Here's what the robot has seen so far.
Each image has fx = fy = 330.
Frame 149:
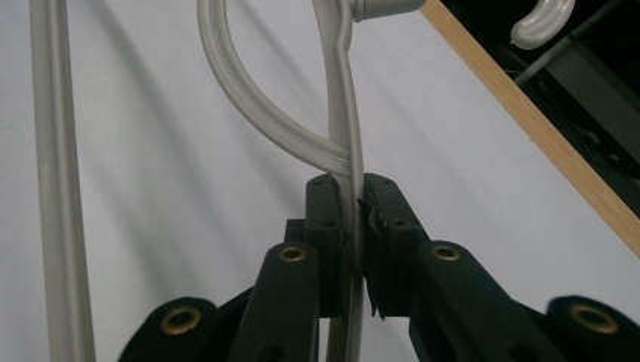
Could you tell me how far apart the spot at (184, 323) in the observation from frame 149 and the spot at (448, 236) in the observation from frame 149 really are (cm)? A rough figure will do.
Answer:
21
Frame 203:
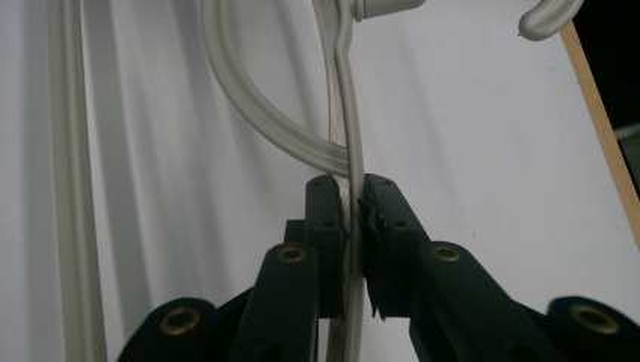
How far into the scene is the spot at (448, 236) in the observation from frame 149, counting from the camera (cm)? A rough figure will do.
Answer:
24
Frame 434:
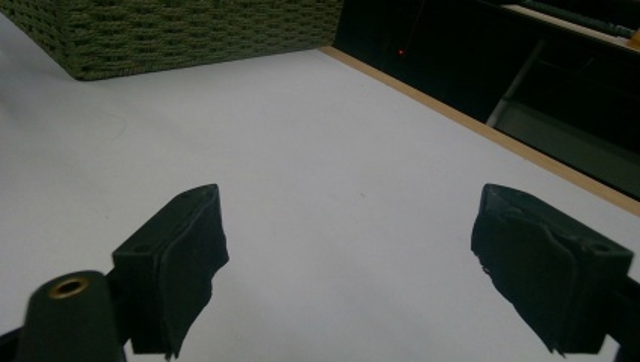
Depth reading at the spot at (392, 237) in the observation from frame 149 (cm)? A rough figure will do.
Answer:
8
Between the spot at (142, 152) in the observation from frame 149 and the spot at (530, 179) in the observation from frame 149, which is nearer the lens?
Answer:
spot at (142, 152) in the observation from frame 149
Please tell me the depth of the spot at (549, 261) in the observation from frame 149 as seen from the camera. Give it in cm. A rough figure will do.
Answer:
26
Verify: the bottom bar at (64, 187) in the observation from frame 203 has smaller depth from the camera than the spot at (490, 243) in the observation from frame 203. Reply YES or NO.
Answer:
YES.
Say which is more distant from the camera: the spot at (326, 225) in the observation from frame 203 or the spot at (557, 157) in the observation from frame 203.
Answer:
spot at (557, 157) in the observation from frame 203
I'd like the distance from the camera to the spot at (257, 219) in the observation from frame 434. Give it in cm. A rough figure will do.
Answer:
21
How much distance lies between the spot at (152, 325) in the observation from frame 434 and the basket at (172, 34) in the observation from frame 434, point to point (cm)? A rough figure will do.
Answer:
34
